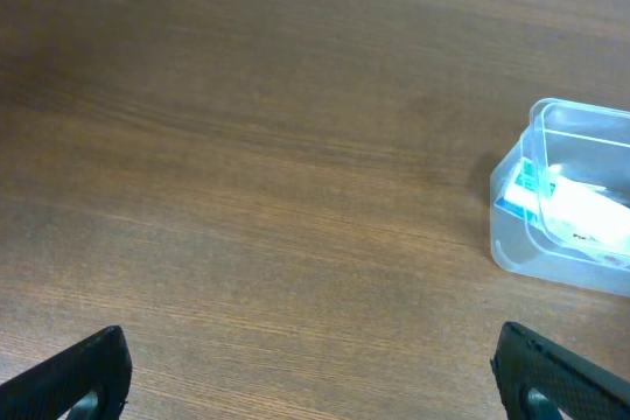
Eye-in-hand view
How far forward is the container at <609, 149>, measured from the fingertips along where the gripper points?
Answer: The approach depth from the fingertips to the container at <609, 149> is about 10 inches.
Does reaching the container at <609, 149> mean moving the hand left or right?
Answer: Measured against the claw, the container at <609, 149> lies right.
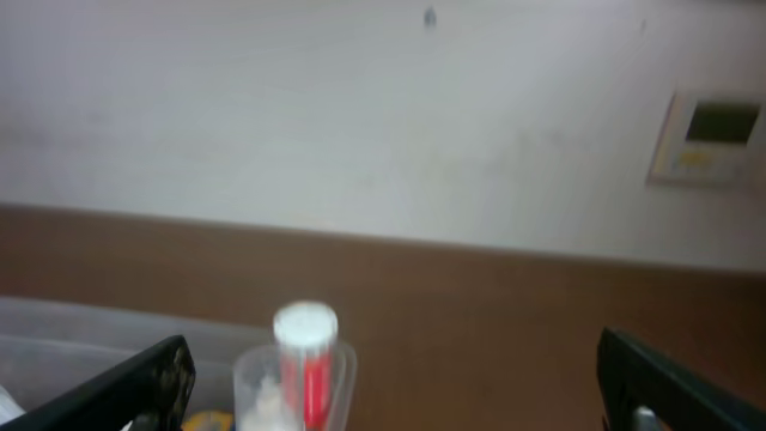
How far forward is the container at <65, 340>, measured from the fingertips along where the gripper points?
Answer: The approach depth from the fingertips to the container at <65, 340> is about 6 inches.
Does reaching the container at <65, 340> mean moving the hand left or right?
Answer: Measured against the claw, the container at <65, 340> lies left.
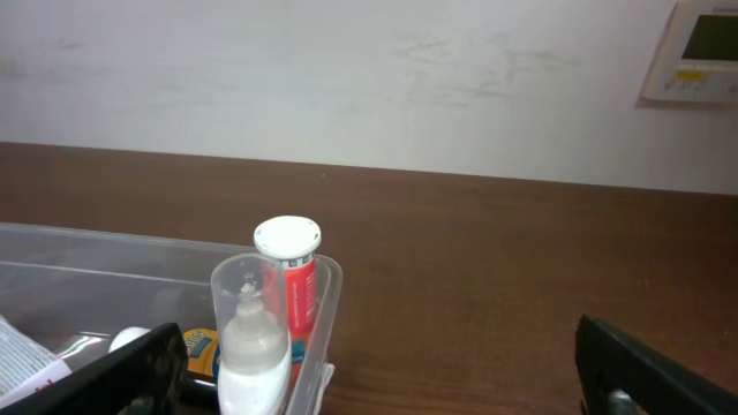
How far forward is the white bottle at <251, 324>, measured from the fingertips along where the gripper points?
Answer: The approach depth from the fingertips to the white bottle at <251, 324> is about 2 inches.
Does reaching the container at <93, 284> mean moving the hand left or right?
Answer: Measured against the claw, the container at <93, 284> lies left.
